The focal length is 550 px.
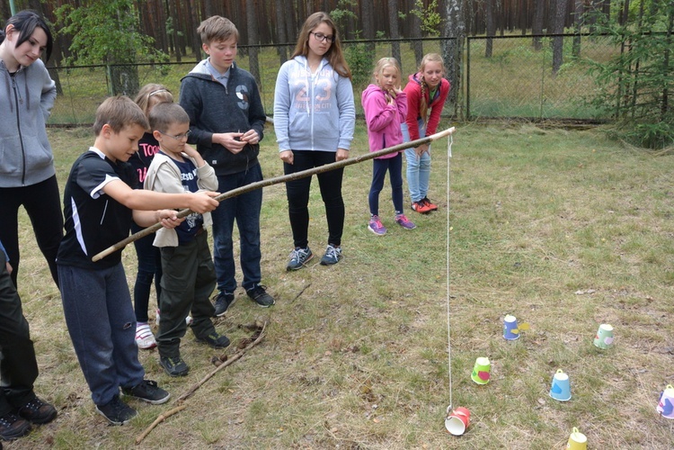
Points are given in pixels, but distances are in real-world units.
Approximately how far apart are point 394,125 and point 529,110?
677 cm

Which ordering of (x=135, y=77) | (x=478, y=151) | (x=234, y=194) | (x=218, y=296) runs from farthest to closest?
(x=135, y=77) → (x=478, y=151) → (x=218, y=296) → (x=234, y=194)

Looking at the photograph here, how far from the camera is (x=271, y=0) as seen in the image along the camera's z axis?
25.4 meters

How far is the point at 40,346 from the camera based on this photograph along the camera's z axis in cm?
364

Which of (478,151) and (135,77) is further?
(135,77)

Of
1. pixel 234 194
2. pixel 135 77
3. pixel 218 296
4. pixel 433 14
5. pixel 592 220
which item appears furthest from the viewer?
pixel 433 14

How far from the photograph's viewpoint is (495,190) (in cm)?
657

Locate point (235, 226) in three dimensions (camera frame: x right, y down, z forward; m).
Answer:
(-1.08, 0.01, 5.83)

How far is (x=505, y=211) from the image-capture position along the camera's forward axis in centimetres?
582

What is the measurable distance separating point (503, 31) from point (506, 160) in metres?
25.1

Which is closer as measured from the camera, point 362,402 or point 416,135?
point 362,402

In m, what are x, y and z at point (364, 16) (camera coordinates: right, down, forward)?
(1.06, -8.07, 21.17)

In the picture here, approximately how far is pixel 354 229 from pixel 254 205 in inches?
70.3

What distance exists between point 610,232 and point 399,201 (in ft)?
6.47

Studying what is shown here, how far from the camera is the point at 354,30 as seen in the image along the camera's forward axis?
25.7 metres

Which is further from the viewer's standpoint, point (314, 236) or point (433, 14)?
point (433, 14)

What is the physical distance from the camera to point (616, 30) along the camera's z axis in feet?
28.5

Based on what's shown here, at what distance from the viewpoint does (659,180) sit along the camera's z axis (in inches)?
259

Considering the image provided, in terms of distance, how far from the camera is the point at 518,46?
12297 mm

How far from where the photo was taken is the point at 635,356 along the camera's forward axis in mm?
3201

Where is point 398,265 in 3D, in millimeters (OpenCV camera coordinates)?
(527, 350, 4668)

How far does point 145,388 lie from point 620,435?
244 centimetres

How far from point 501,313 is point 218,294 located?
6.68 ft
